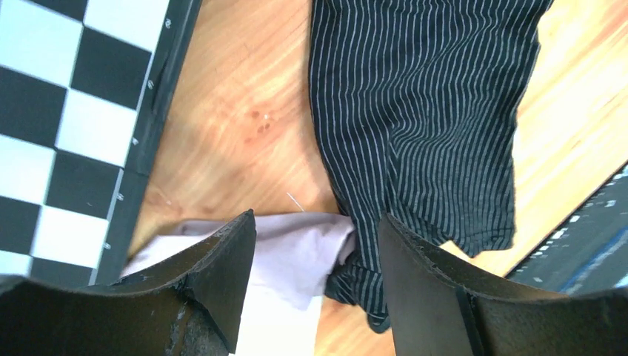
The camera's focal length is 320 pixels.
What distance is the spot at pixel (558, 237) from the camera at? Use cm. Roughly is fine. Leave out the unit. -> 32
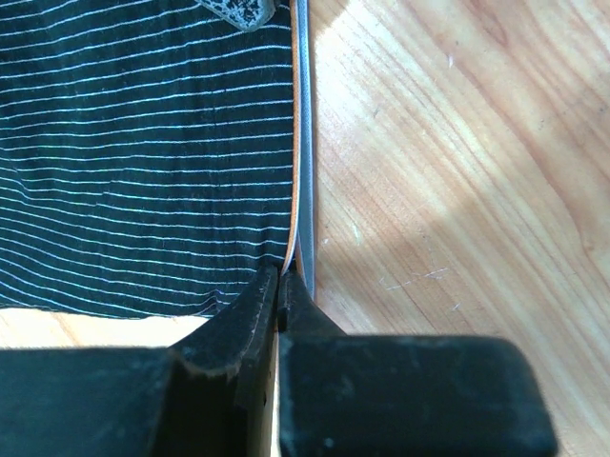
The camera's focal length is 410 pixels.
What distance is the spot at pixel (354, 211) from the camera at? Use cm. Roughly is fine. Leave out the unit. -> 14
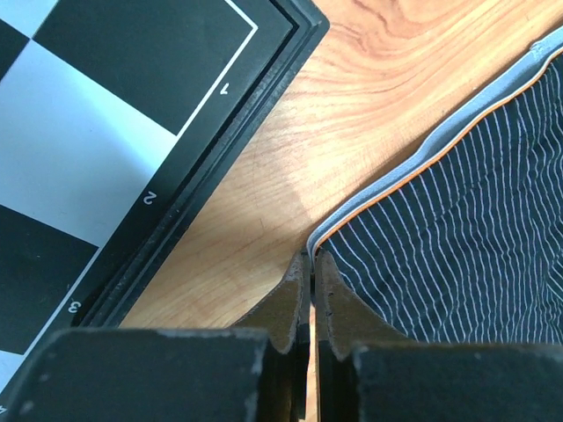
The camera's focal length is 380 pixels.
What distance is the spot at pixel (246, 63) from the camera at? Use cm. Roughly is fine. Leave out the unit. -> 10
